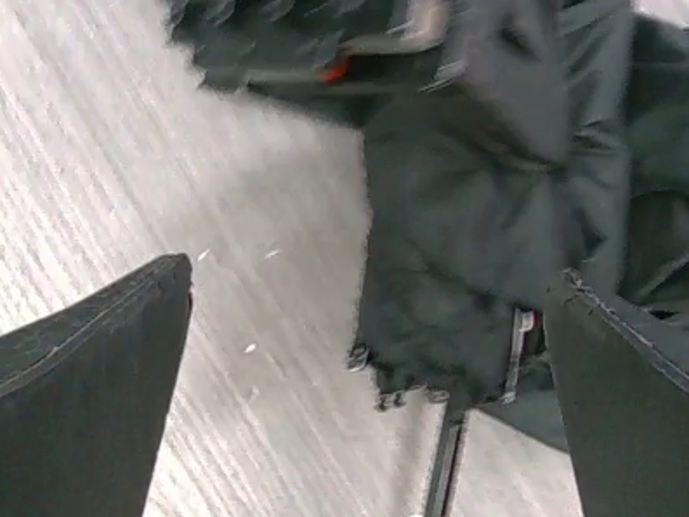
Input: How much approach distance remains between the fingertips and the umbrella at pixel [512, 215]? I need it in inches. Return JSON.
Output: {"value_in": 1.4}
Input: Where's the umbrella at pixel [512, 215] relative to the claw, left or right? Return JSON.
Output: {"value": "right"}
